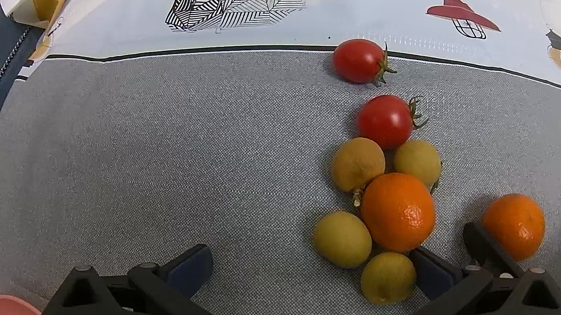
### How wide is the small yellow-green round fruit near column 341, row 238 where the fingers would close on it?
roughly 30 mm

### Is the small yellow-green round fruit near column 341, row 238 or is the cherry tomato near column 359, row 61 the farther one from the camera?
the cherry tomato

